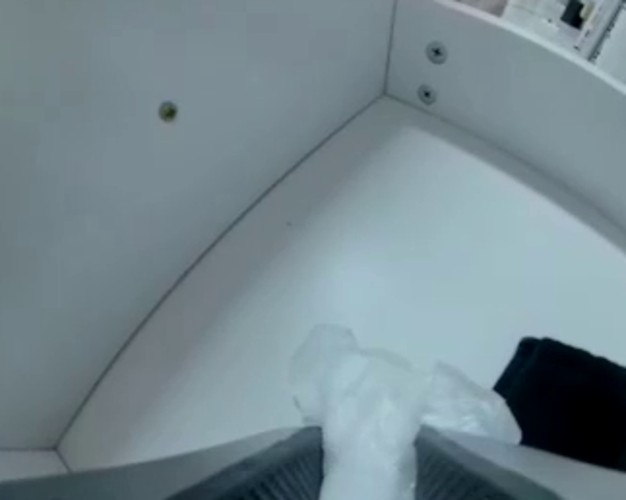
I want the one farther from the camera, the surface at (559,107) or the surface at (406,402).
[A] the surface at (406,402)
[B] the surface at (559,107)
[B]
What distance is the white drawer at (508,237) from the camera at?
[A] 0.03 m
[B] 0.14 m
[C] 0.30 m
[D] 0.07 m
[B]
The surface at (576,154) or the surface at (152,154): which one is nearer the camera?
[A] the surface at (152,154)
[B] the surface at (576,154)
[A]
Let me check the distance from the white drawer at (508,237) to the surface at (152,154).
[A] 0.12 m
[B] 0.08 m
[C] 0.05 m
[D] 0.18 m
[D]
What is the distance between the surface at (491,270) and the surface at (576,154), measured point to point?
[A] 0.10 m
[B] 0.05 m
[A]
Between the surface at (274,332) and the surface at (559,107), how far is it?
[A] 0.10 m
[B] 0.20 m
[B]
